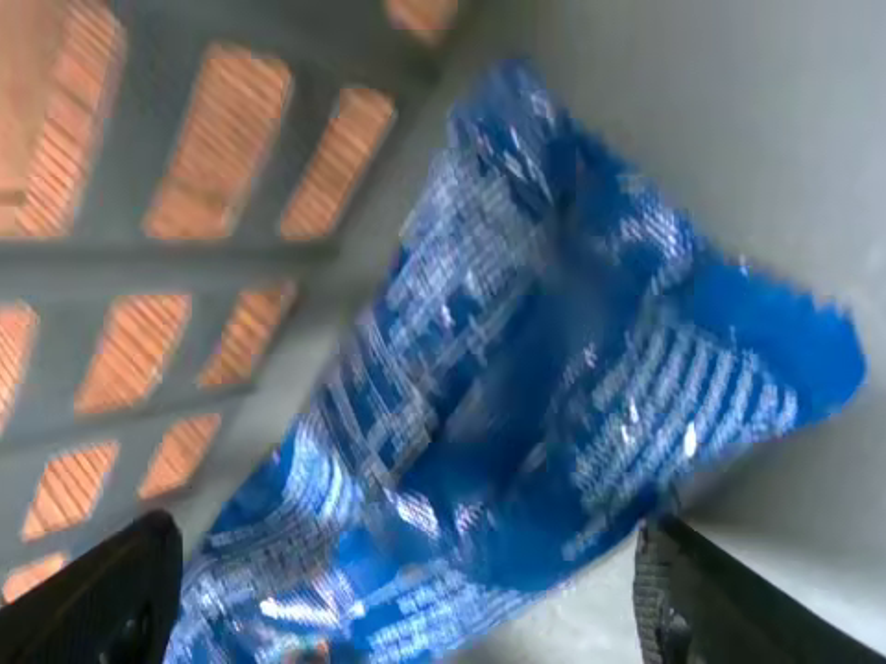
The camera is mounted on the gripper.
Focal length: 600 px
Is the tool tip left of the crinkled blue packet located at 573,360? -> Yes.
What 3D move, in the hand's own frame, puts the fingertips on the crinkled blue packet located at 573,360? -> 2.7 cm right, then 2.9 cm up, then 0.8 cm forward.
